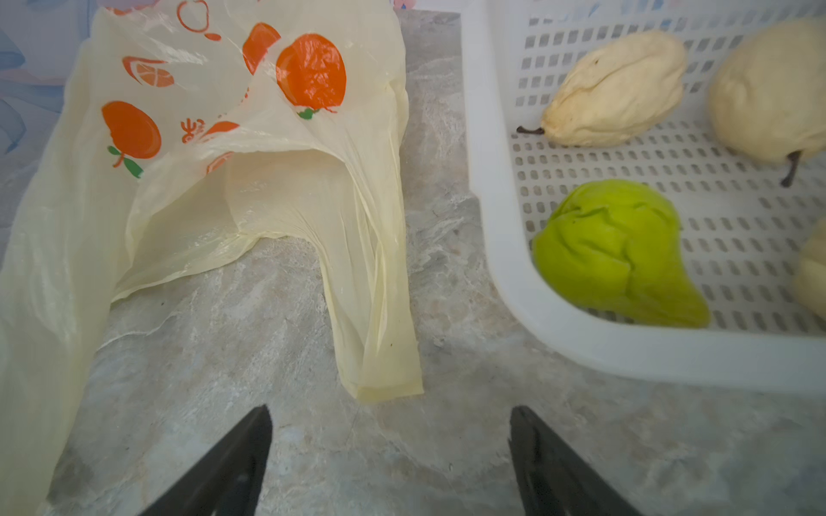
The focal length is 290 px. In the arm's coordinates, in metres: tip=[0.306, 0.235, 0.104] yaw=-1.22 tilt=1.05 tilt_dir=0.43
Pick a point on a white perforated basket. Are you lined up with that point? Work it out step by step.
White perforated basket: at (732, 359)
Going straight down, the gripper lands at: (416, 440)
Gap right in the image: about 0.095 m
Gap up in the image: about 0.013 m
Image right, in the arm's axes = (cos(yaw), sin(yaw)) = (cos(-1.22), sin(-1.22)) = (0.344, -0.939)
Image up, in the arm's axes = (-sin(yaw), cos(yaw)) = (0.939, 0.344)
Move = gap right * image right + gap up * image up = 0.095 * (0.344, -0.939) + 0.013 * (0.939, 0.344) = (0.045, -0.085) m
Goal = tip + move = (0.306, 0.235) + (0.045, -0.085) = (0.351, 0.150) m
Distance to move = sqrt(0.045^2 + (-0.085)^2) = 0.096 m
Lined up (within 0.02 m)? 0.096 >= 0.02, so no
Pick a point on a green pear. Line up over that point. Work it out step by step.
Green pear: at (606, 246)
Going straight down, the gripper lands at: (416, 440)
Gap right in the image: about 0.101 m
Gap up in the image: about 0.074 m
Image right, in the arm's axes = (cos(yaw), sin(yaw)) = (cos(-1.22), sin(-1.22)) = (0.344, -0.939)
Image up, in the arm's axes = (-sin(yaw), cos(yaw)) = (0.939, 0.344)
Move = gap right * image right + gap up * image up = 0.101 * (0.344, -0.939) + 0.074 * (0.939, 0.344) = (0.104, -0.069) m
Goal = tip + move = (0.306, 0.235) + (0.104, -0.069) = (0.410, 0.166) m
Distance to move = sqrt(0.104^2 + (-0.069)^2) = 0.125 m
Already lined up (within 0.02 m)? 0.125 >= 0.02, so no
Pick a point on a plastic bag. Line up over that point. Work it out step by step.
Plastic bag: at (164, 144)
Going straight down, the gripper lands at: (416, 440)
Gap right in the image: about -0.172 m
Gap up in the image: about 0.172 m
Image right, in the arm's axes = (cos(yaw), sin(yaw)) = (cos(-1.22), sin(-1.22)) = (0.344, -0.939)
Image up, in the arm's axes = (-sin(yaw), cos(yaw)) = (0.939, 0.344)
Move = gap right * image right + gap up * image up = -0.172 * (0.344, -0.939) + 0.172 * (0.939, 0.344) = (0.102, 0.221) m
Goal = tip + move = (0.306, 0.235) + (0.102, 0.221) = (0.408, 0.456) m
Distance to move = sqrt(0.102^2 + 0.221^2) = 0.243 m
Already lined up (within 0.02 m)? 0.243 >= 0.02, so no
